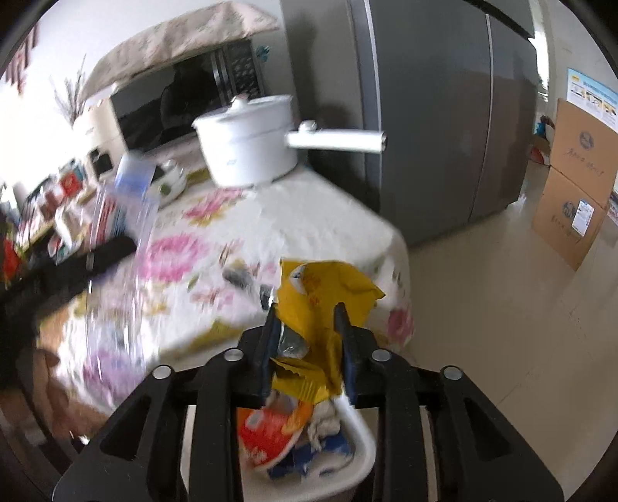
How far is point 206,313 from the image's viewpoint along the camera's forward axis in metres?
0.26

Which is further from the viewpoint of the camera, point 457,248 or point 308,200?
point 457,248

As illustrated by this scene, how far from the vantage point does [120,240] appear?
0.12 metres

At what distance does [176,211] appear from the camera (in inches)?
19.14

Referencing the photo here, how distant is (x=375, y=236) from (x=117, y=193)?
305 millimetres

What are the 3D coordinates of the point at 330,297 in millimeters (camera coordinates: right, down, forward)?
(11, 25, 127)

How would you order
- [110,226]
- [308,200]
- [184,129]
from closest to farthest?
[110,226] → [308,200] → [184,129]

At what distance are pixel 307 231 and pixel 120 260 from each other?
0.892 feet

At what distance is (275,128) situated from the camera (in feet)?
1.42

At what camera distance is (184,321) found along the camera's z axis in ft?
0.84

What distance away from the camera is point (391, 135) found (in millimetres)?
425

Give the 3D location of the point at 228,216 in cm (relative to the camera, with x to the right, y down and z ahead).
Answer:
(-15.0, -6.7, 42.7)

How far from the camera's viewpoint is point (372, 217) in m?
0.36

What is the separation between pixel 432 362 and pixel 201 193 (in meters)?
0.68

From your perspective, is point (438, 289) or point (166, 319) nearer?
point (166, 319)

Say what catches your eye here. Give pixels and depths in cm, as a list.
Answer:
- crumpled yellow foil snack wrapper (321, 309): 11.8 cm

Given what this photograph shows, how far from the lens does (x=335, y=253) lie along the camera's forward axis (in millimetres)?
313

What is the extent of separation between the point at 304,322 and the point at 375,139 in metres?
0.39
